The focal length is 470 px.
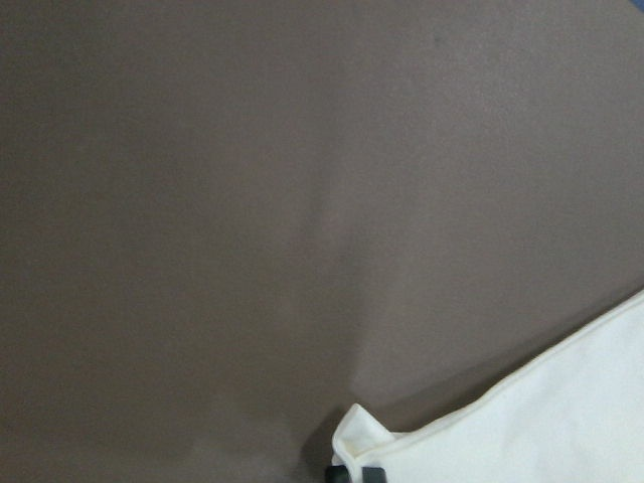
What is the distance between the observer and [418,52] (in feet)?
0.530

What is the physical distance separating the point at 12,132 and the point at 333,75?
9.6 centimetres

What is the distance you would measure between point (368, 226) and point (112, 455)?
10.9 cm

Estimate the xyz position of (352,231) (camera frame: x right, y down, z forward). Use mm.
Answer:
(10, -4, 159)

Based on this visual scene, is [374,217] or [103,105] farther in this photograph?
[374,217]

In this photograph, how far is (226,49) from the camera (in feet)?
0.472

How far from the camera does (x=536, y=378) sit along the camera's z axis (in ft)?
0.599

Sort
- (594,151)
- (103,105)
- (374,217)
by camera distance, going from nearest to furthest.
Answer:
(103,105) < (374,217) < (594,151)

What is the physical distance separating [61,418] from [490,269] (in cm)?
15.1

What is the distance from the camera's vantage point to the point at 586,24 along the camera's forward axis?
0.590 ft

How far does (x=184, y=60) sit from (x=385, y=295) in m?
0.099

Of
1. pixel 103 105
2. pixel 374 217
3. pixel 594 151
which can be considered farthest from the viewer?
pixel 594 151

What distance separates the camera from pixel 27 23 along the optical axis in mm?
130

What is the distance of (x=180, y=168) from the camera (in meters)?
0.142

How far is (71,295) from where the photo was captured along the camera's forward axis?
0.138 meters

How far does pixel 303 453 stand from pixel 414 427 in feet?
0.135

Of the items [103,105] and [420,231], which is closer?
[103,105]

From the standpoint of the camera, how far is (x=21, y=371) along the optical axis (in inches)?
5.37

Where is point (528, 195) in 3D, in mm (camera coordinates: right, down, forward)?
(78, -18, 177)

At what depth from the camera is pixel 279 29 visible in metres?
0.148

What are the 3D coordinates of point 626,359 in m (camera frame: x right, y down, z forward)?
(0.127, 0.048, 0.195)

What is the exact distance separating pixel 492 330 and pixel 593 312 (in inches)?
1.89

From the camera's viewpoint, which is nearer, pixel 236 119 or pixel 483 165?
pixel 236 119
